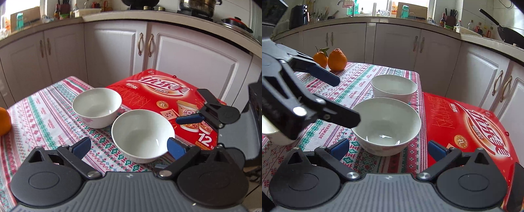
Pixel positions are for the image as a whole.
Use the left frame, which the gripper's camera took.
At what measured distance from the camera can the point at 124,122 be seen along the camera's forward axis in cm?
23.1

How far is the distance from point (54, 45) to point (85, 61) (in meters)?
0.38

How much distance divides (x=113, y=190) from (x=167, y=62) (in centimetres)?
68.5

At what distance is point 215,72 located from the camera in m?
0.48

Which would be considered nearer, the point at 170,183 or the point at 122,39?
the point at 170,183

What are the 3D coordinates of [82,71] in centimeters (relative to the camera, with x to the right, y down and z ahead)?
(-46.3, -37.1, 108.3)

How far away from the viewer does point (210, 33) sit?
1.288ft

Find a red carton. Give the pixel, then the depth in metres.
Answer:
[164,101], 0.382 metres

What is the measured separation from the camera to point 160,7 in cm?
50.9

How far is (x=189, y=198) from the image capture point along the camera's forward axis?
0.04m

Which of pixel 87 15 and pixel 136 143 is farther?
pixel 87 15

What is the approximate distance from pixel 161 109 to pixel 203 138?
15.2 cm

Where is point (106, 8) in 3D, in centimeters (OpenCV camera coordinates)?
(-27.0, -115.2, 100.7)

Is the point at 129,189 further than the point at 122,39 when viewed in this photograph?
No

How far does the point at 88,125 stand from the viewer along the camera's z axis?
242 millimetres

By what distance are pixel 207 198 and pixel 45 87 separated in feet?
3.65

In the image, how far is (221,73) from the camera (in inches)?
18.15

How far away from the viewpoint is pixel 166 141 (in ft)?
0.69
